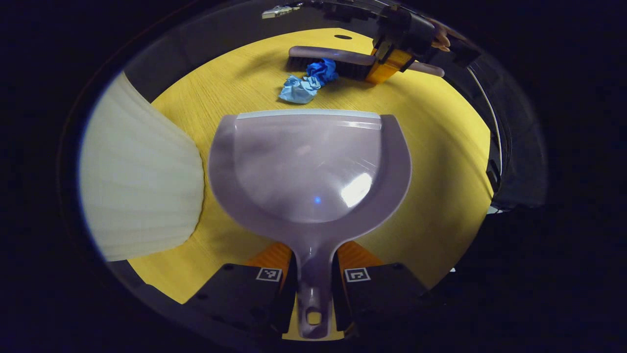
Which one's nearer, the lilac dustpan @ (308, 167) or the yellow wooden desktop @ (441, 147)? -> The lilac dustpan.
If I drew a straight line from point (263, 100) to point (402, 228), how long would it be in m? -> 0.282 metres.
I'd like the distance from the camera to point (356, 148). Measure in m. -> 0.171 metres.
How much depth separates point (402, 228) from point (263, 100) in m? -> 0.028 metres.
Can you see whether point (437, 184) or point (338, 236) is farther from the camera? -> Point (437, 184).
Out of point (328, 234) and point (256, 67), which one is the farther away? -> Point (256, 67).
